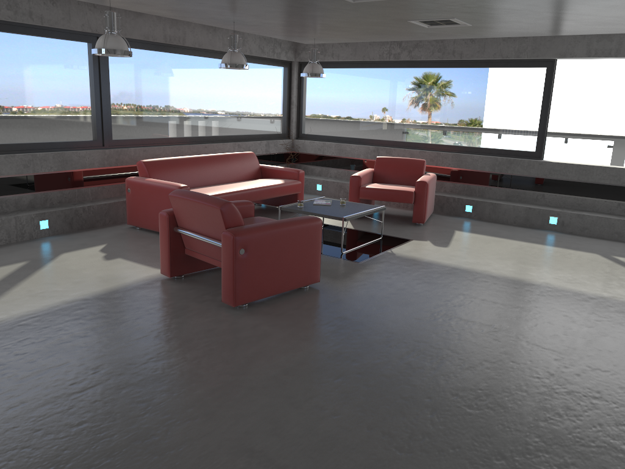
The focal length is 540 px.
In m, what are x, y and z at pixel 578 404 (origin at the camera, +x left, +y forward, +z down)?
(-1.59, 3.23, 1.02)

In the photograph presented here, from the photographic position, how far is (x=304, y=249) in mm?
4877

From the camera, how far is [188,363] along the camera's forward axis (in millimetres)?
3547

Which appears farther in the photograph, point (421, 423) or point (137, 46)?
point (137, 46)

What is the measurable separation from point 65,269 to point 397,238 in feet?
13.1

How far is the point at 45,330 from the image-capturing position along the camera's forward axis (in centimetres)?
395

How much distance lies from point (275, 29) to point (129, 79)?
220cm

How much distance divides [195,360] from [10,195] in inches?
165

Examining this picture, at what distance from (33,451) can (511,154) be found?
7858 millimetres

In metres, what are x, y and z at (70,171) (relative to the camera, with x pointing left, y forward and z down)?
(3.13, 7.01, -0.82)

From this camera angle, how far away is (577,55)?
304 inches

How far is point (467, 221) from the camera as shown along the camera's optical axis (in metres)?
8.39

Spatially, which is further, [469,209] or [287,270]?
[469,209]

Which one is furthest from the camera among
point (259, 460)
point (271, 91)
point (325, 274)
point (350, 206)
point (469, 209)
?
point (271, 91)

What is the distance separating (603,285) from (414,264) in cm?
191

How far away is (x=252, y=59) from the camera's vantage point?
9619mm

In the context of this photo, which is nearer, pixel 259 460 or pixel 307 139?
pixel 259 460

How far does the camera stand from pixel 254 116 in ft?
32.7

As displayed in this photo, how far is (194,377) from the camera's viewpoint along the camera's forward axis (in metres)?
3.38

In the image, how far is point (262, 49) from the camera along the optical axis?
31.6 feet

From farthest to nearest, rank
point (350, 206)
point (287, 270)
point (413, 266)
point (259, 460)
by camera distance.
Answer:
1. point (350, 206)
2. point (413, 266)
3. point (287, 270)
4. point (259, 460)

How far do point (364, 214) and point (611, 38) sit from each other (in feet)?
14.4

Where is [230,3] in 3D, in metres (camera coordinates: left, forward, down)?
(0.83, 5.50, -2.35)
